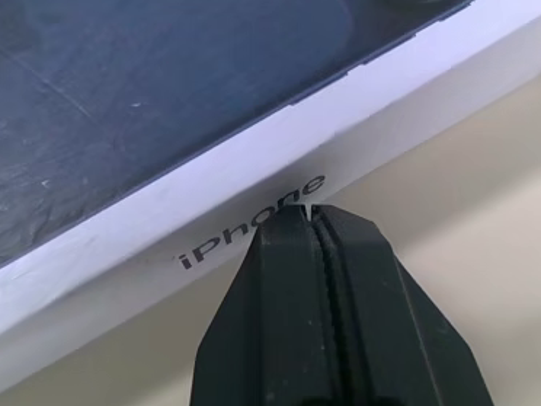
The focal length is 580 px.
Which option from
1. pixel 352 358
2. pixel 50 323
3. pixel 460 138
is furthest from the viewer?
pixel 460 138

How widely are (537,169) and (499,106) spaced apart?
16mm

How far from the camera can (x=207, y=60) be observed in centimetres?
9.1

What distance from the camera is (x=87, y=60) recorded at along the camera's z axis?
91mm

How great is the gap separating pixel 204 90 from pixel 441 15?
1.56 inches

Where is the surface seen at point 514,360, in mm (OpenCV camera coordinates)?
(46, 30, 111)

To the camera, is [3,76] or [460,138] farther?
[460,138]

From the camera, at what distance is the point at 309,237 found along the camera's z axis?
81 millimetres

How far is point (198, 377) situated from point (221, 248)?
40mm

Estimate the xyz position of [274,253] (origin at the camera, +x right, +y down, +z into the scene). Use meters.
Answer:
(0.000, 0.007, 0.076)

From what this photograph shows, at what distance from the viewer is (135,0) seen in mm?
95

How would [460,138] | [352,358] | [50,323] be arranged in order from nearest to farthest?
[352,358] → [50,323] → [460,138]

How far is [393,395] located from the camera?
0.190 feet

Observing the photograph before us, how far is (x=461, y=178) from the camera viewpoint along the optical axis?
123mm

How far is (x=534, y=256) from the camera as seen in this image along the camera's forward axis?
118 millimetres

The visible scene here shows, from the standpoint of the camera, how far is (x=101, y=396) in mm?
107

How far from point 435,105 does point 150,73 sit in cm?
5.0

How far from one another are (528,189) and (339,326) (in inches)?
2.96

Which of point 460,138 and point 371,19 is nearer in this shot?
point 371,19

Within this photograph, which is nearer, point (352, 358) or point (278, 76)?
point (352, 358)

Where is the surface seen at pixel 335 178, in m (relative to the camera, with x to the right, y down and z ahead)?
(0.012, -0.005, 0.104)

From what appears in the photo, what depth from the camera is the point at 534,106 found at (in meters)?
0.129

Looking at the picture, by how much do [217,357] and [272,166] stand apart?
0.031 m
